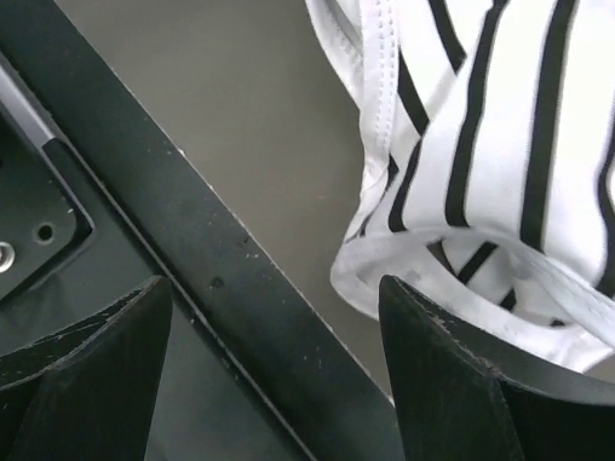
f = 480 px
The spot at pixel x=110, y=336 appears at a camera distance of 9.4 cm.
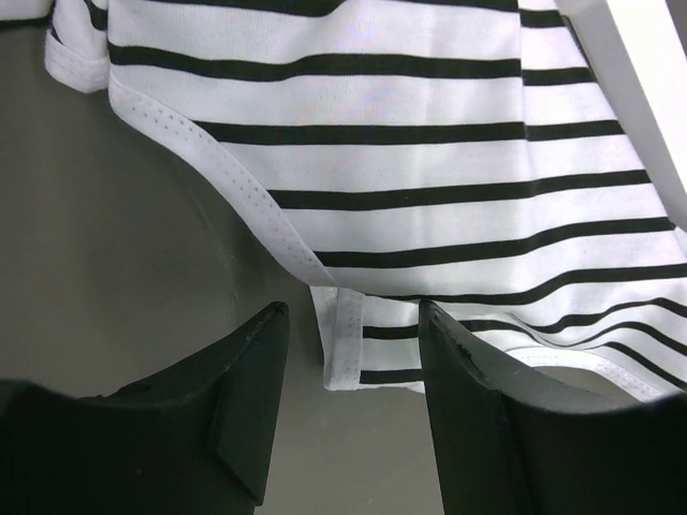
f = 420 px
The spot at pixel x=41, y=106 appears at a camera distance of 12.9 cm.
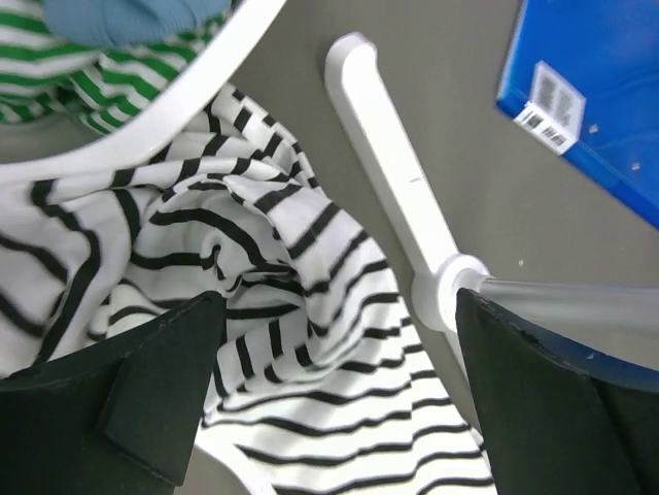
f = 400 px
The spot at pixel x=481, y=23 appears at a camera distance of 33.0 cm.
